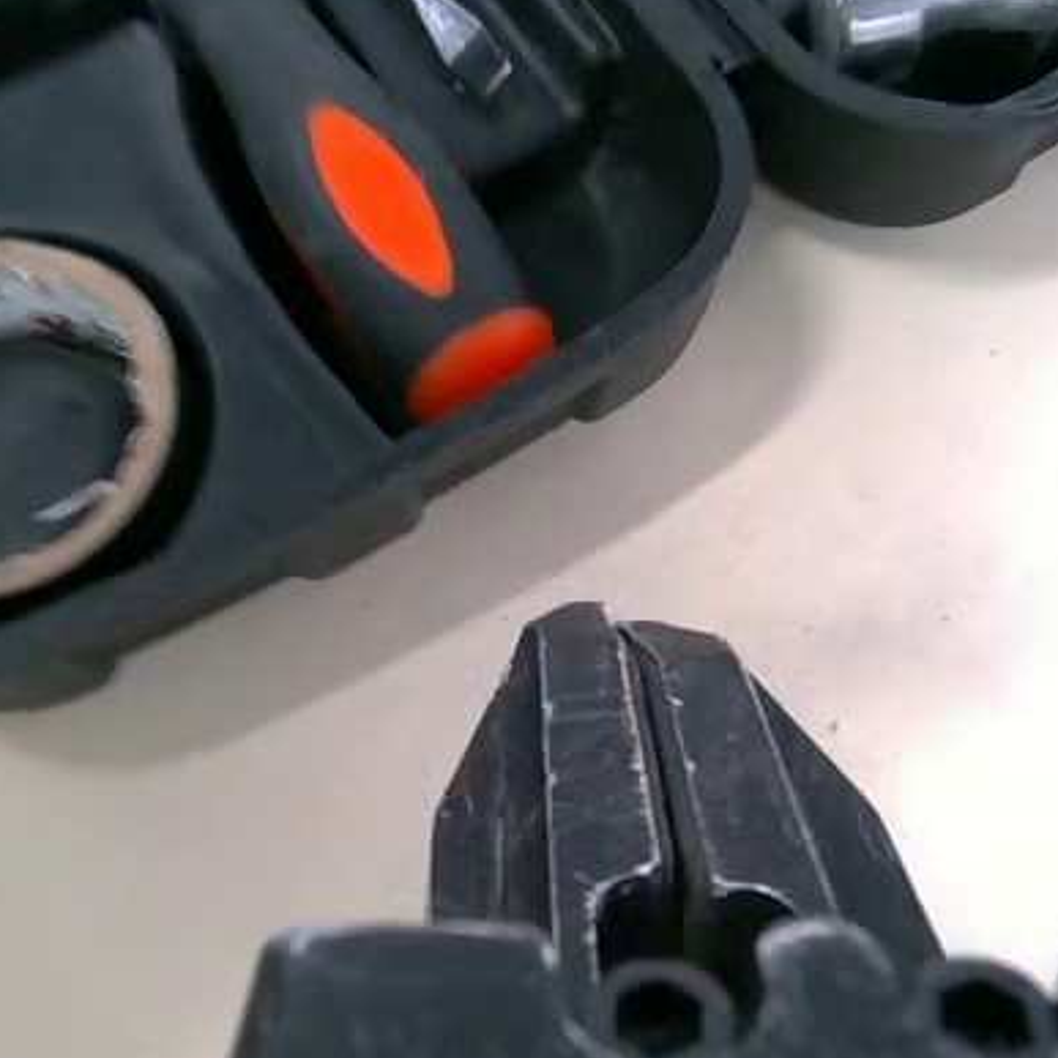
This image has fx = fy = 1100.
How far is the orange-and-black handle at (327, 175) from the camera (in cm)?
15.1
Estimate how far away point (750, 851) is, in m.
0.07
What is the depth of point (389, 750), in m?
0.15
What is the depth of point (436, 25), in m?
0.17
